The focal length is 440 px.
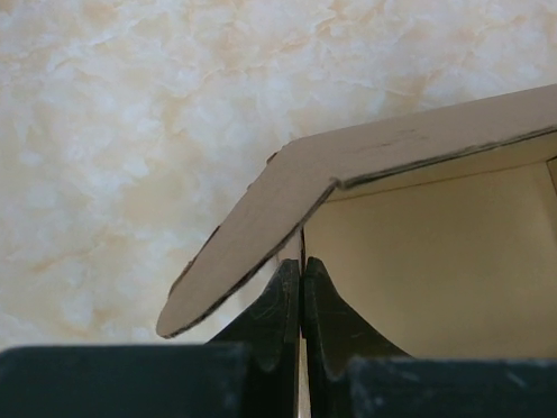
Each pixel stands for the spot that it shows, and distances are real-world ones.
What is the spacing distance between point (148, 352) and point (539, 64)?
45.2 centimetres

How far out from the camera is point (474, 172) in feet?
1.137

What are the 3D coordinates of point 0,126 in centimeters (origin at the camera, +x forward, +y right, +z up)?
(35.3, -21.8, 6.5)

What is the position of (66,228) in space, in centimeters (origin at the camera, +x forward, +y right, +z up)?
(34.3, -16.2, -1.5)

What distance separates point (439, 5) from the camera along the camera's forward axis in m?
0.389

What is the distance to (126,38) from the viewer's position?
370 mm

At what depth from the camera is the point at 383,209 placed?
0.342m

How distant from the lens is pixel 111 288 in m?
0.337

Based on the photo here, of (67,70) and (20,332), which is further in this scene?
(67,70)

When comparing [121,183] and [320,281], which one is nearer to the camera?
[320,281]

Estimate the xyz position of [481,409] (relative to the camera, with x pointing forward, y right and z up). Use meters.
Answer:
(0.030, 0.014, -0.014)

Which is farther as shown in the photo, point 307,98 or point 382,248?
point 307,98

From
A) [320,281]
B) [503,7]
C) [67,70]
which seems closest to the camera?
[320,281]

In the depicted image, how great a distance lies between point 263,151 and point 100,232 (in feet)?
0.464

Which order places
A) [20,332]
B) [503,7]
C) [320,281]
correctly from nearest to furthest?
[320,281], [20,332], [503,7]

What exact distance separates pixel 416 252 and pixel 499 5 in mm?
247

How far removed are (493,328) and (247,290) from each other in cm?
19.5

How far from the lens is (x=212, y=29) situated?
37.4cm

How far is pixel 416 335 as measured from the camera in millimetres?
330

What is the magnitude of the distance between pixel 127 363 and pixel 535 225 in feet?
1.255

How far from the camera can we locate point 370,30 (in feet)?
1.251

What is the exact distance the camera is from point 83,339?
33.0 cm

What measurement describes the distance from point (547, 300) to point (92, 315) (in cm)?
35.5
